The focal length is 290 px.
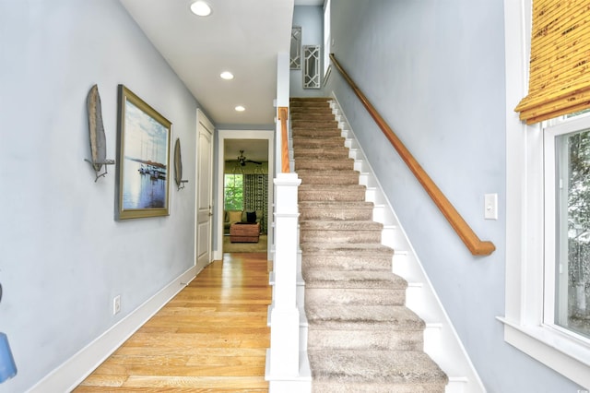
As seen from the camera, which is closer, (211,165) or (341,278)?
(341,278)

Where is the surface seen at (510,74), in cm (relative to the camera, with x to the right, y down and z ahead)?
(95, -54, 129)

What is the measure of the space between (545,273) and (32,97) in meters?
2.42

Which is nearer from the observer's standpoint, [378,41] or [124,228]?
[124,228]

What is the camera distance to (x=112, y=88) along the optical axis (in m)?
2.05

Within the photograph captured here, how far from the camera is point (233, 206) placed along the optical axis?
442 inches

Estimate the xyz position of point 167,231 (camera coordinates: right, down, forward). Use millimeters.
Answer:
(-1371, 371, 3125)

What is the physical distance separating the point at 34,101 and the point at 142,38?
4.58ft

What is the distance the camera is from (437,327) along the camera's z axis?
5.83 ft

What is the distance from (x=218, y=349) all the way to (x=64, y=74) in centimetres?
197

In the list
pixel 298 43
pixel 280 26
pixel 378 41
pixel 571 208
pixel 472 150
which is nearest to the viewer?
pixel 571 208

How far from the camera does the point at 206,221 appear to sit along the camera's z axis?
15.9 feet

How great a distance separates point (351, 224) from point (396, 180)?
0.55 meters

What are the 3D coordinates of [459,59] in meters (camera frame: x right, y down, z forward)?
(0.94, -0.78, 1.66)

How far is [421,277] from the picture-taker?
2029 millimetres

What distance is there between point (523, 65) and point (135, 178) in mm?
2556

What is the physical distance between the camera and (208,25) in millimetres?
2348

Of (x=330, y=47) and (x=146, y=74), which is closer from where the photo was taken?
(x=146, y=74)

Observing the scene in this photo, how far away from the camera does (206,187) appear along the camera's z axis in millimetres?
4891

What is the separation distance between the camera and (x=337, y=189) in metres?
3.01

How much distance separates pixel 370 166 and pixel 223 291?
2221 millimetres

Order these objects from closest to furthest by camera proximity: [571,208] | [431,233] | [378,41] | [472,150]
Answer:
[571,208], [472,150], [431,233], [378,41]

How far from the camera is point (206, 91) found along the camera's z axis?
3.85 metres
